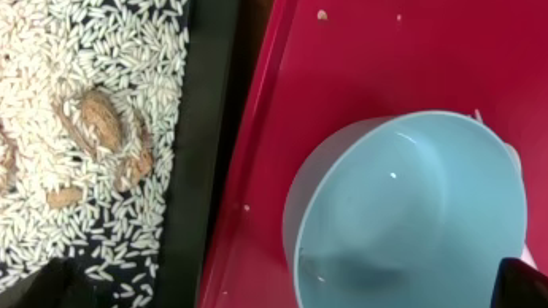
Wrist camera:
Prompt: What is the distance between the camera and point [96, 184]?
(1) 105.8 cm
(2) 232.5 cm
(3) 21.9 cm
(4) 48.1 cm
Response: 3

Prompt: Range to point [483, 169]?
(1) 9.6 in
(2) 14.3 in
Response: 1

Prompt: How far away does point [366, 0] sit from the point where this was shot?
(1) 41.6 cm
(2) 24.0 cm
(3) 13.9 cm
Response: 2

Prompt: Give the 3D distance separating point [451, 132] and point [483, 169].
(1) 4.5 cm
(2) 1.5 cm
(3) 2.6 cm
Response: 3

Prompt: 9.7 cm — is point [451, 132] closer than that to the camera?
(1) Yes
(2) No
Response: 2

